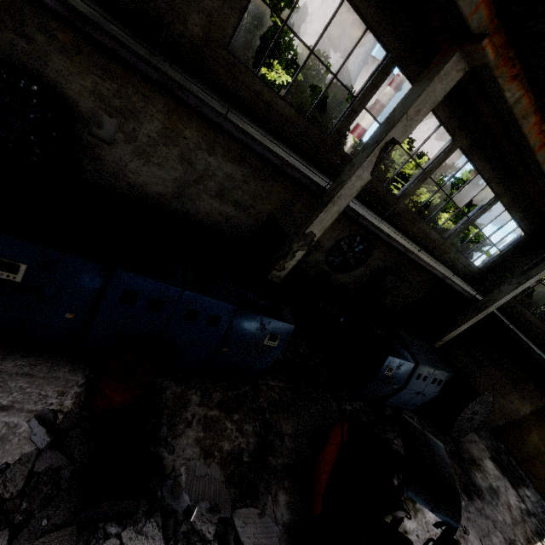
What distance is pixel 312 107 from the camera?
8.08 m

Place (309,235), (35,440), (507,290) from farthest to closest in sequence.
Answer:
1. (507,290)
2. (309,235)
3. (35,440)

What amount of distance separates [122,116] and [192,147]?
1860mm

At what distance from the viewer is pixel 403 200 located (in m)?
10.9

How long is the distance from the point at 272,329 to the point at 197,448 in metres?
2.45

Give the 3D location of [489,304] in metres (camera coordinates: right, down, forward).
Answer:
(9.44, 1.39, 11.87)

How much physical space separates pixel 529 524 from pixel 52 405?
1466cm

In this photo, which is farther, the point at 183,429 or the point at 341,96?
the point at 341,96

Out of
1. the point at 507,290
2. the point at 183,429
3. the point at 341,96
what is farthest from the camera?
the point at 341,96

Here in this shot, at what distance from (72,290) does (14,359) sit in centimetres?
139

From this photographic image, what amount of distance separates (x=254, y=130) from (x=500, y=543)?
13023mm

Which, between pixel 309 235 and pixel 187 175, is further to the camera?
pixel 187 175

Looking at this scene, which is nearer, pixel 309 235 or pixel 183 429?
pixel 183 429

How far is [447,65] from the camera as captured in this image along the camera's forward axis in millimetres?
5285

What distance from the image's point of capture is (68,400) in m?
4.07

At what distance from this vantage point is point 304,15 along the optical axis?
60.2 metres

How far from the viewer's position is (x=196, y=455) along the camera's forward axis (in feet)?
15.0

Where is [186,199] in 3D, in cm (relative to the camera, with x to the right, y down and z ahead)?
(-284, -241, 903)

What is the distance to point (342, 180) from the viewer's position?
664 cm

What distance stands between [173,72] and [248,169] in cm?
369

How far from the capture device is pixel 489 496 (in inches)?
354

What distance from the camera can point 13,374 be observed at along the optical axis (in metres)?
3.90

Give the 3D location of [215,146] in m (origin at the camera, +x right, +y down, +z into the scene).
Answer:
(-1.70, -3.76, 8.16)
